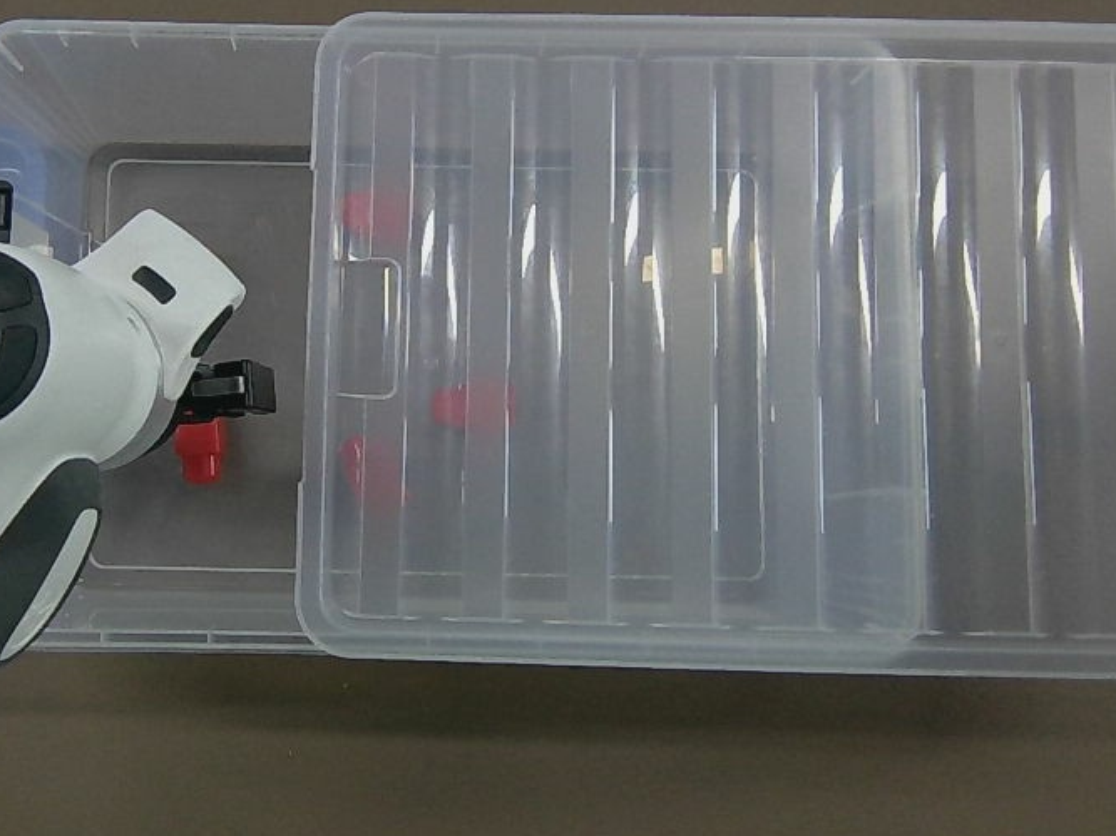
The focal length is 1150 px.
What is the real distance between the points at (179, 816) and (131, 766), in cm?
5.0
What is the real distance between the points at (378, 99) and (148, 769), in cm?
50.0
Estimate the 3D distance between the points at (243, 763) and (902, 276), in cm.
55.3
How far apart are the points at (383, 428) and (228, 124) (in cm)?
32.6
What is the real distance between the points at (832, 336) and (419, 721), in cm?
39.7
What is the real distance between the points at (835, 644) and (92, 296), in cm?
46.4
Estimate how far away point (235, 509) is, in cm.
84.5
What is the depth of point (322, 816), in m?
0.82
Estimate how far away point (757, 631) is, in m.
0.66
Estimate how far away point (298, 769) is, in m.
0.83
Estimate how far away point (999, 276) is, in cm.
67.9
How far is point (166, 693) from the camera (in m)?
0.83
